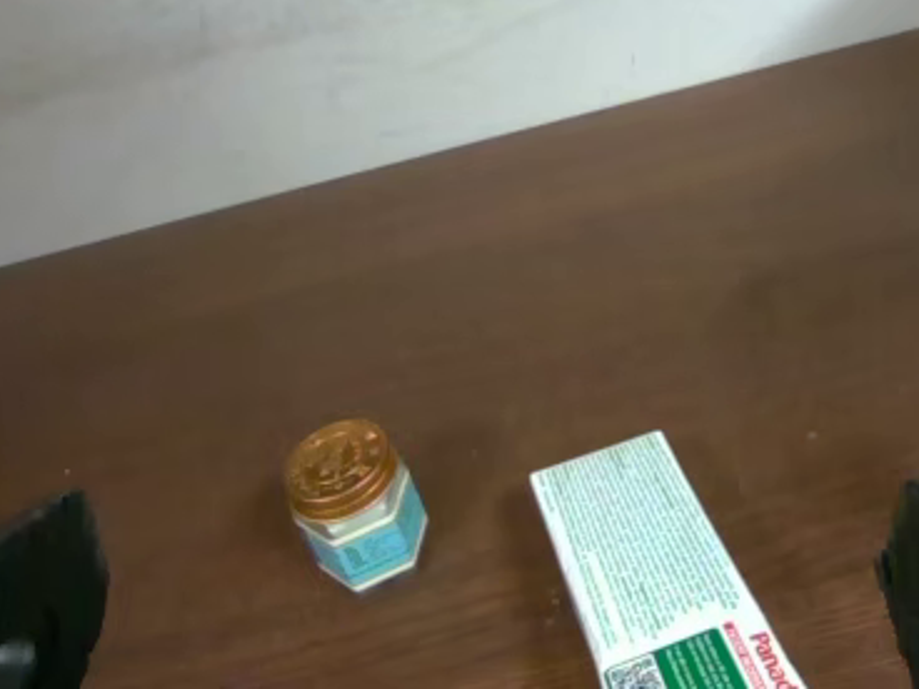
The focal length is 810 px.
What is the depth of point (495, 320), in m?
0.422
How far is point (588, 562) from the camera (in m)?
0.249
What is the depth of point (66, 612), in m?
0.087
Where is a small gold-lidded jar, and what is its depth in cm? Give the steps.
Position in the image: (353, 490)
Endpoints: (318, 430), (391, 575)
Apparent span = √((391 − 318)² + (575 − 430)²) = 162 px
True span ≈ 5.9 cm
Depth = focal length × true span ÷ apparent span = 810 × 5.9 ÷ 162 = 29.5 cm
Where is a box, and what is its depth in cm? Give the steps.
Position in the image: (680, 635)
Endpoints: (578, 611), (728, 557)
Apparent span = √((728 − 578)² + (611 − 557)²) = 159 px
True span ≈ 4.7 cm
Depth = focal length × true span ÷ apparent span = 810 × 4.7 ÷ 159 = 23.9 cm
